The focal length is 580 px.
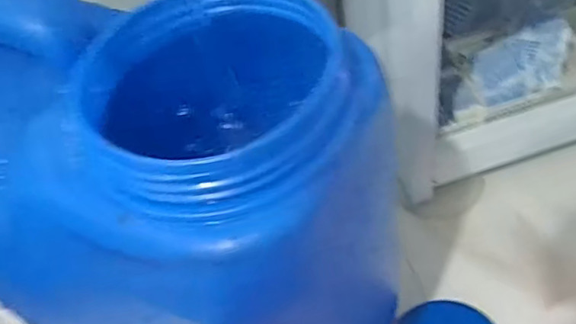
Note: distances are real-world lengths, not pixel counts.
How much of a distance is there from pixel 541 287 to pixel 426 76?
271mm

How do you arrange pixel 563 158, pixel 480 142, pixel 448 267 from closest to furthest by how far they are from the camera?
pixel 448 267, pixel 563 158, pixel 480 142

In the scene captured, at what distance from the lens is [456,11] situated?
716 millimetres

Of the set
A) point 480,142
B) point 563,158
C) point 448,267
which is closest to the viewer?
point 448,267

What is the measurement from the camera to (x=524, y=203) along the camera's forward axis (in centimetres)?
65.5

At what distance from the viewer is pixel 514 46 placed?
0.663m

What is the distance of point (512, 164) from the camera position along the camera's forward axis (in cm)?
68.1

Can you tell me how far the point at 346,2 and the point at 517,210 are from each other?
1.065 ft

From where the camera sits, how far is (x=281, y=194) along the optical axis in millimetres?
233

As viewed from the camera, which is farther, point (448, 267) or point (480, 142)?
point (480, 142)

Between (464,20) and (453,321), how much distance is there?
37.4 centimetres

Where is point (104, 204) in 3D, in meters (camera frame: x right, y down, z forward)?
(-0.073, 0.018, 0.248)

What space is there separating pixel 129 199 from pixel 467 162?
639mm

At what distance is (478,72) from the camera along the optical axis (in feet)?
2.246

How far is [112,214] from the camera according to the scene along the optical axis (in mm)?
247

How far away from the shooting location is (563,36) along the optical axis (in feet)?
2.060

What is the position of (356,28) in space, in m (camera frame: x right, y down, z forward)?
(0.090, -0.167, 0.725)

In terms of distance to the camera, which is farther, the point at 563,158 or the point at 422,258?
the point at 563,158

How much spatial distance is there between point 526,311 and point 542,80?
258mm

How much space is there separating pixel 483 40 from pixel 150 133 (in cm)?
51.4

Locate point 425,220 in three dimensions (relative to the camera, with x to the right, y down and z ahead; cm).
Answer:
(16.0, 6.7, 64.5)

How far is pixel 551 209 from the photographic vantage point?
64.6 cm
